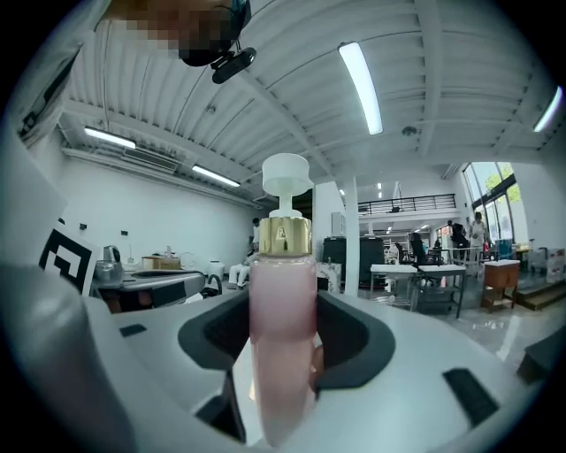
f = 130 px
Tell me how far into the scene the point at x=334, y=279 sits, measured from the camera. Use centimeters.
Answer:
approximately 212.4 centimeters
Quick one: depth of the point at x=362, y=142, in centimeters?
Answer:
approximately 202.8 centimeters
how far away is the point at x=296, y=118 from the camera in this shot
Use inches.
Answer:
approximately 67.3 inches
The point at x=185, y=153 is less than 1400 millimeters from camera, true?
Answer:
nope
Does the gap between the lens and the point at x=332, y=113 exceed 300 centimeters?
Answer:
nope
